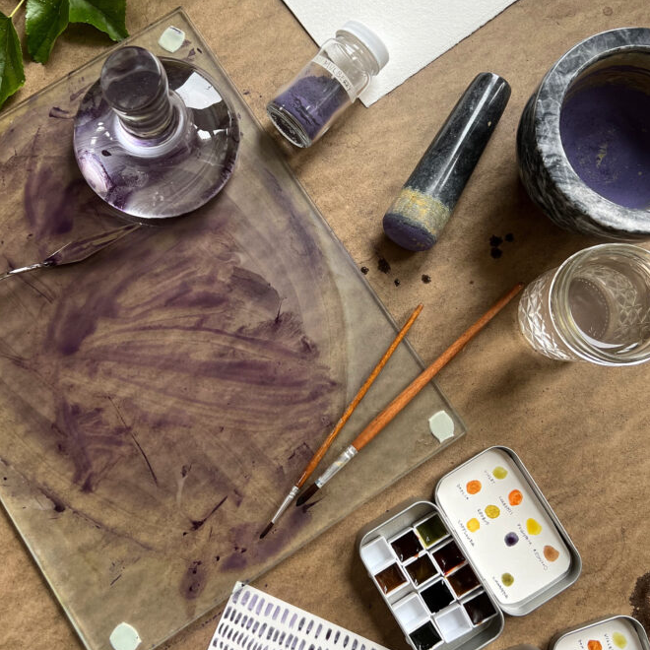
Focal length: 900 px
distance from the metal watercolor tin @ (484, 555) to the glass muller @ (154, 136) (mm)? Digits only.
317
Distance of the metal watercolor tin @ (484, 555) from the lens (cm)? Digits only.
53.5
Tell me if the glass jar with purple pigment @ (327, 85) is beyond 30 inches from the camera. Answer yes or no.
no
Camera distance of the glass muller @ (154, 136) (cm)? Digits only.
53.3
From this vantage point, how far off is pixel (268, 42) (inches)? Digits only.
22.3
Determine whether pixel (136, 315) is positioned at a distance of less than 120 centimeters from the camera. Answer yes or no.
yes
